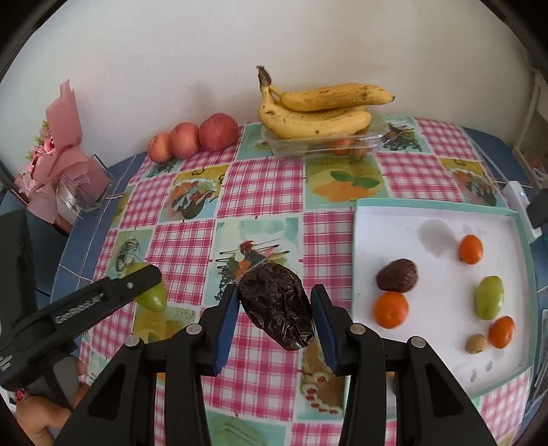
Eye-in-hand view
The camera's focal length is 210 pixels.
Input: Which one is more distant from the lens: the spot at column 235, row 172 or the brown avocado at column 397, row 275?
Output: the spot at column 235, row 172
Input: Is it the dark wrinkly avocado at column 276, row 304 or the spot at column 401, row 287 that's closer to the camera?
Output: the dark wrinkly avocado at column 276, row 304
Input: Which lies at the greater depth: the spot at column 200, row 255 or the spot at column 127, row 234?
Output: the spot at column 127, row 234
